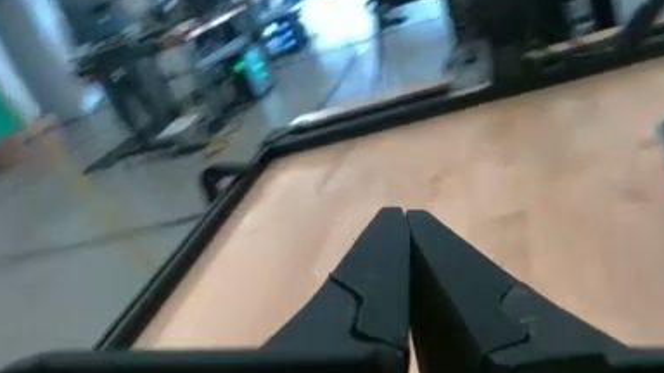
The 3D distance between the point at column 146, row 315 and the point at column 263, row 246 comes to 0.132 m.
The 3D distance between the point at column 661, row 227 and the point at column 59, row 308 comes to 3.096 m.
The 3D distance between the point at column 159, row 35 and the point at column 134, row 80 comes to 0.470 m.
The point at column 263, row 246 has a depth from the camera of 0.607 m.
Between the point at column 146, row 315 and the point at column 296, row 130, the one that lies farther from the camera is the point at column 296, row 130.
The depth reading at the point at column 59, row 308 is 2.960 m.
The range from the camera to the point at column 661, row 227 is 0.385 m.
